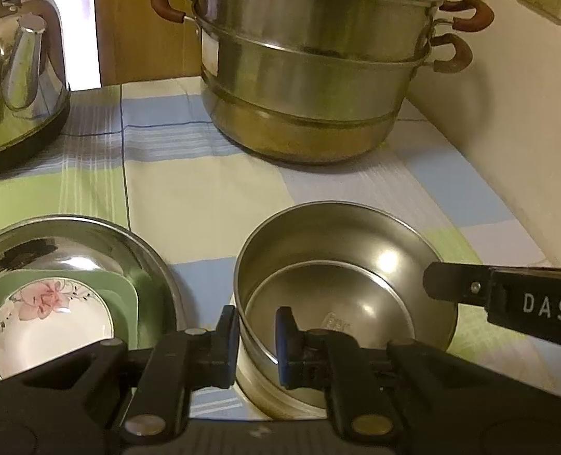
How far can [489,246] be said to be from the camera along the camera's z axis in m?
0.404

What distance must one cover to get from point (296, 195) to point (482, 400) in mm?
355

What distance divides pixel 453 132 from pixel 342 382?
1.863ft

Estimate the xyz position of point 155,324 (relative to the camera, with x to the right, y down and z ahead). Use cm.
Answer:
(-9.1, 7.2, 26.7)

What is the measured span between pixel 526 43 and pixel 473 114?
5.68 inches

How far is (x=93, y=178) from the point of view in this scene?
1.268 ft

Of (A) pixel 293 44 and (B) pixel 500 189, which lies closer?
(A) pixel 293 44

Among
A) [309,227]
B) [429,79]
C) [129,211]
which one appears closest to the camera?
[309,227]

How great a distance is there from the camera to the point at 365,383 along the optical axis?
0.247 ft

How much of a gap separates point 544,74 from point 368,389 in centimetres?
48.7

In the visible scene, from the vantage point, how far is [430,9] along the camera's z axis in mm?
325

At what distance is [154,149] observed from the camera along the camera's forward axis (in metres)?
0.432

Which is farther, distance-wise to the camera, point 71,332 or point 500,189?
point 500,189

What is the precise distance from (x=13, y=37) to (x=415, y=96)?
1.976ft

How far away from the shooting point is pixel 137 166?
16.00 inches

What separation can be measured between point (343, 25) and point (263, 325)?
26.7cm

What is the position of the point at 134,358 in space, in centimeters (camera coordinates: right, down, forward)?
(-3.6, 3.3, 8.8)

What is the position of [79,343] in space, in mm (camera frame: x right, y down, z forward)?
(-151, 89, 254)

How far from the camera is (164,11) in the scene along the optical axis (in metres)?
0.375

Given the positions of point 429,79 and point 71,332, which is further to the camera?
point 429,79

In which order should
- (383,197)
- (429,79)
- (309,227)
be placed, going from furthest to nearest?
(429,79), (383,197), (309,227)

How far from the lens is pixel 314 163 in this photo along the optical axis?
44.0cm

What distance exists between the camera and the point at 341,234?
0.739 ft
